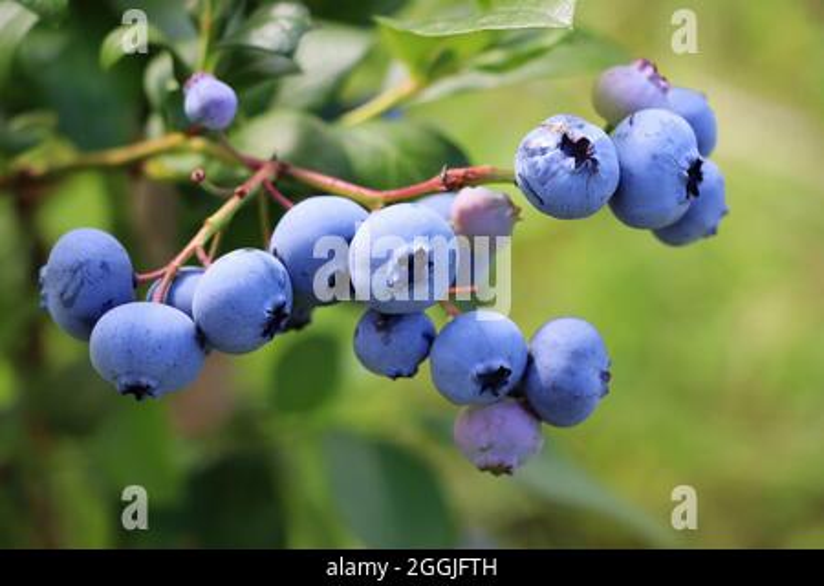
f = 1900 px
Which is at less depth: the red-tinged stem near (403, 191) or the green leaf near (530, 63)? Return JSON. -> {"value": "red-tinged stem"}
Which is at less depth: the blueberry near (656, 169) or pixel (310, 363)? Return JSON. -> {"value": "blueberry near (656, 169)"}
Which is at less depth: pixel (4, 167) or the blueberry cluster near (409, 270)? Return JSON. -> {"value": "blueberry cluster near (409, 270)"}
